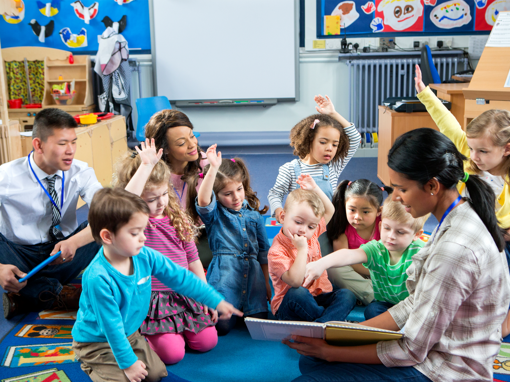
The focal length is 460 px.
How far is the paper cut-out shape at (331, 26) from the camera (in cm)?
527.3
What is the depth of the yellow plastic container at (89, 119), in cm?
372.3
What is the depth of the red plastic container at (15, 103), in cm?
481.6
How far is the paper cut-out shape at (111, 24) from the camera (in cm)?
534.0
